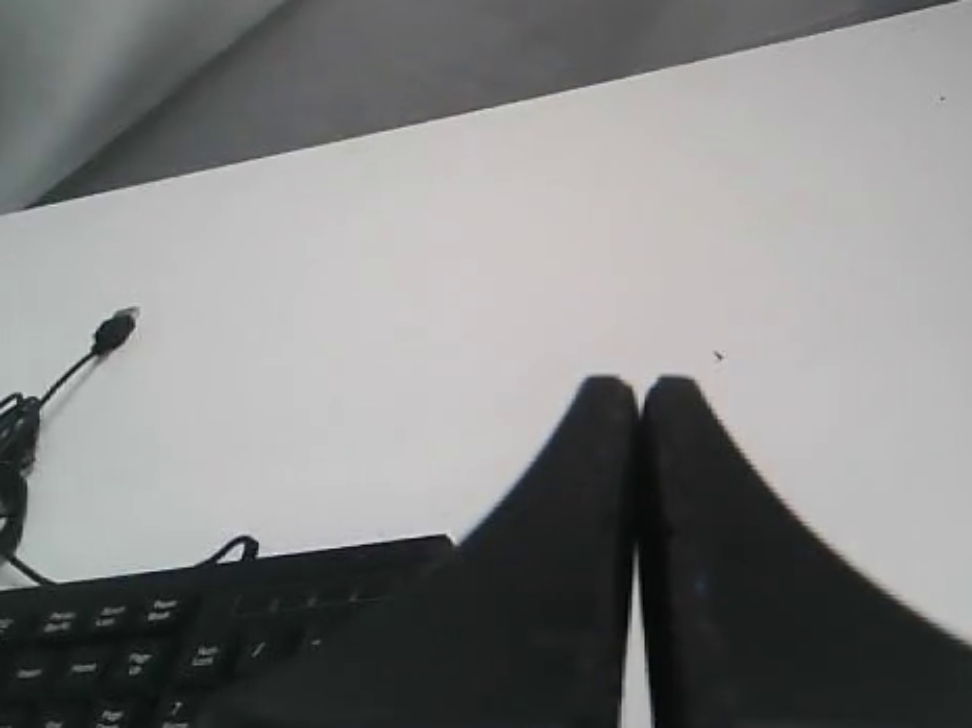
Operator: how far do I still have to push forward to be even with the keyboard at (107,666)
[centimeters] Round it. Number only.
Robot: 15
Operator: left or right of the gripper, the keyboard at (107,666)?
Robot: left
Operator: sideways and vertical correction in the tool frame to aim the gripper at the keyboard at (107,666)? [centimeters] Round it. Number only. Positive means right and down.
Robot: -16, 16
